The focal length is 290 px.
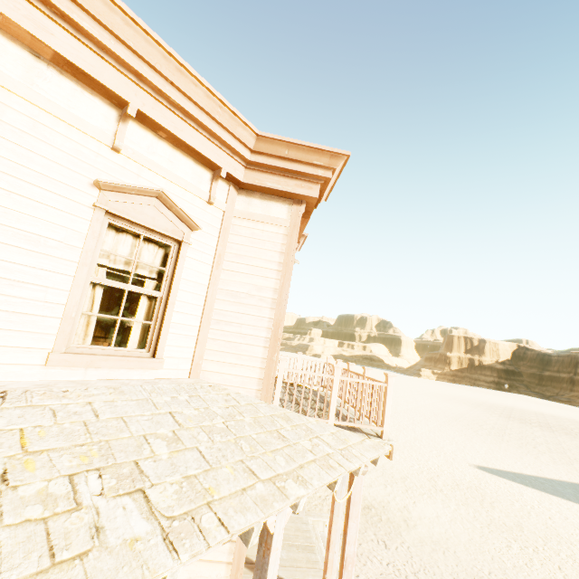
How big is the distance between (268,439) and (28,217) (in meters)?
3.52

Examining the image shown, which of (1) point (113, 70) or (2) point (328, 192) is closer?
(1) point (113, 70)

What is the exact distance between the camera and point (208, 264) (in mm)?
4594

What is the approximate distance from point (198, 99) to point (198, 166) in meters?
0.89

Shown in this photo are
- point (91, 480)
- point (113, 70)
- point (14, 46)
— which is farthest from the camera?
point (113, 70)

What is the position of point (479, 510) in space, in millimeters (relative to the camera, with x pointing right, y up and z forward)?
(6695, -7814, 10227)

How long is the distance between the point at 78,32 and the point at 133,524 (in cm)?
451

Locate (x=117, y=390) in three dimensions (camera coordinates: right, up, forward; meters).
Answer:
(-1.99, -1.16, 3.34)

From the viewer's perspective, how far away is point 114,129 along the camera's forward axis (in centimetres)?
352

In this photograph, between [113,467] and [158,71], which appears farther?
[158,71]

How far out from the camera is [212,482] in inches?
98.1

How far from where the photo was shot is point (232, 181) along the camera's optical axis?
15.9 feet

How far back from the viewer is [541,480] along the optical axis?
14.4 metres

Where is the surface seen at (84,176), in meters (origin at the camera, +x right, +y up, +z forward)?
(-2.33, 1.28, 3.29)

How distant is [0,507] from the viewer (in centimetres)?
170

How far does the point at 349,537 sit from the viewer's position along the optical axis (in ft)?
14.4

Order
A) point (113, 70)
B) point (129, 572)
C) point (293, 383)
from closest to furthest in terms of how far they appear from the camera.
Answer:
point (129, 572) → point (113, 70) → point (293, 383)

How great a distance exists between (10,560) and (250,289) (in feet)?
12.0

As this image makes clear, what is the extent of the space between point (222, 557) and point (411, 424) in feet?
72.1

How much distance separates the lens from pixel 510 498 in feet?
38.2

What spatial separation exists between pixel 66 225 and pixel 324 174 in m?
3.69

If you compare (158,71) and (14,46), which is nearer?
(14,46)

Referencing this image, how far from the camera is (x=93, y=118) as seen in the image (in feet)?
11.0
